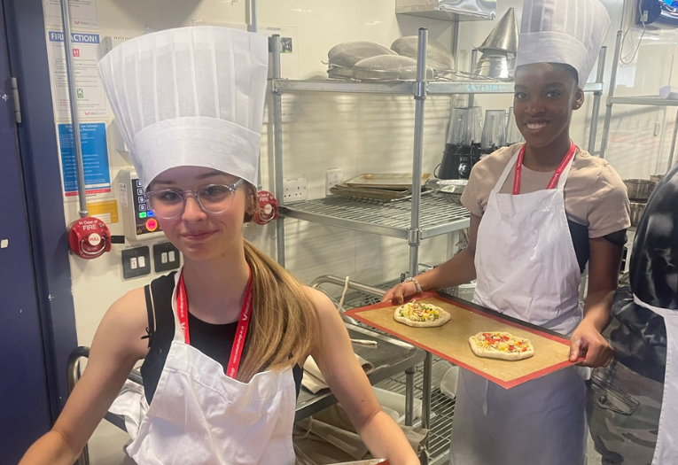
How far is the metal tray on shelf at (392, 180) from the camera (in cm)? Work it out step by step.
Endpoints: (345, 181), (426, 181)
Real size ≈ 33.6 cm
Size in pixels = 426 - 345 = 81 px
Focal length ≈ 560 px
Depth = focal length * real size / size in pixels = 560 * 33.6 / 81 = 232.3 cm
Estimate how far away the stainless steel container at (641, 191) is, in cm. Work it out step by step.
Endpoints: (623, 182), (656, 182)
Real size ≈ 16.0 cm
Size in pixels = 656 - 623 = 33 px
Depth = focal length * real size / size in pixels = 560 * 16.0 / 33 = 271.5 cm
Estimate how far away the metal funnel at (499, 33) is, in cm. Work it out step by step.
Endpoints: (514, 8), (479, 50)
Real size ≈ 22.8 cm
Size in pixels = sqrt((514 - 479)^2 + (50 - 8)^2) = 55 px
Depth = focal length * real size / size in pixels = 560 * 22.8 / 55 = 232.1 cm
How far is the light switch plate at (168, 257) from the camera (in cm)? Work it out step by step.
Endpoints: (166, 242), (166, 272)
Real size ≈ 9.8 cm
Size in pixels = 272 - 242 = 30 px
Depth = focal length * real size / size in pixels = 560 * 9.8 / 30 = 182.9 cm
